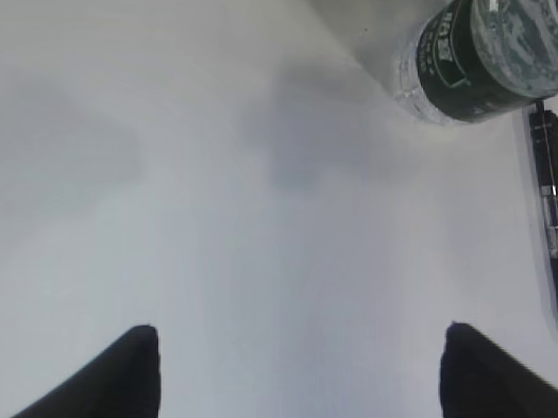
Q1. How far left/right, up/down and in/out from the fingertips is the bottle seen at <507, 47>? Answer in a sentence.
A1. I can touch the bottle seen at <507, 47> with my fingertips by moving 0.075 meters to the right, 0.064 meters up and 0.101 meters forward.

Q2. hmm, the pen seen at <544, 124>... left of my hand or right? Answer in a sentence.
A2. The side of the gripper that the pen seen at <544, 124> is on is the right.

Q3. Should the gripper go up or down in the onboard camera view so it's aimed squarely at the pen seen at <544, 124>? Answer in a sentence.
A3. In the camera picture, the jaws need to travel toward the pen seen at <544, 124> by going up.

Q4. Would moving the gripper 0.3 meters in its pointing direction leave it still before the pen seen at <544, 124>?
A4. No

